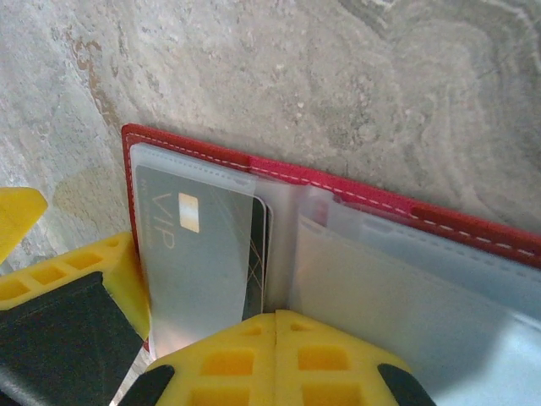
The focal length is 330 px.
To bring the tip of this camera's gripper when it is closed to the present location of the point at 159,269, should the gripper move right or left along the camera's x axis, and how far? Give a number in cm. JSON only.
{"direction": "left", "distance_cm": 4.0}

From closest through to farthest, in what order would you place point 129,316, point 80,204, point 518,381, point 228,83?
point 518,381, point 228,83, point 129,316, point 80,204

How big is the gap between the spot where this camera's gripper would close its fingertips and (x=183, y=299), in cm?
3.6

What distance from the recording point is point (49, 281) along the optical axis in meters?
0.106

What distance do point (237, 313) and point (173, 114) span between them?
0.218ft

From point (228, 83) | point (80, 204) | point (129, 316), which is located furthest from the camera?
point (80, 204)

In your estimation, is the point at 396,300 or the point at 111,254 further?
the point at 111,254

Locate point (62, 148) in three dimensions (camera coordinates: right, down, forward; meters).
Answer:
(-0.106, -0.028, 0.166)

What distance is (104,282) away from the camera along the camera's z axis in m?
0.105

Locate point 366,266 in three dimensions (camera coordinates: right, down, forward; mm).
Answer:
(21, 14, 73)

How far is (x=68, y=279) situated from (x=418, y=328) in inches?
3.92

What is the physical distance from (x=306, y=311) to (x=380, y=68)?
2.37 inches

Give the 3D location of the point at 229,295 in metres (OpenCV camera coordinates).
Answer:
(-0.013, 0.028, 0.100)

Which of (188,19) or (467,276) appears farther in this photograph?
(188,19)

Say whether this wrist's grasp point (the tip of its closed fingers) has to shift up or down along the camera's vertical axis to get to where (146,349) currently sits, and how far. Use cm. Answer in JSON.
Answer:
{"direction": "down", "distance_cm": 3.6}

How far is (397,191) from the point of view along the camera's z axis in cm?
7.0

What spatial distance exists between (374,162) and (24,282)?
10.7 cm

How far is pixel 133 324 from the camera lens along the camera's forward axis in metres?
0.118

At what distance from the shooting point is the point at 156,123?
114mm

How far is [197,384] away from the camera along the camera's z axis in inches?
2.30

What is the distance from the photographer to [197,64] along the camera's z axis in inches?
3.79

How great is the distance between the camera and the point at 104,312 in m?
0.106

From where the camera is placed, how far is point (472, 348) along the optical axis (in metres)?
0.063

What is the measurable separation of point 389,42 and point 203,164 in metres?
0.056

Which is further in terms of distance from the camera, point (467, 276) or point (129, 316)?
point (129, 316)

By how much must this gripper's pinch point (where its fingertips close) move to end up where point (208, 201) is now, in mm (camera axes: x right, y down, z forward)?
(-19, -36, 2)

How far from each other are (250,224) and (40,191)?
0.176 meters
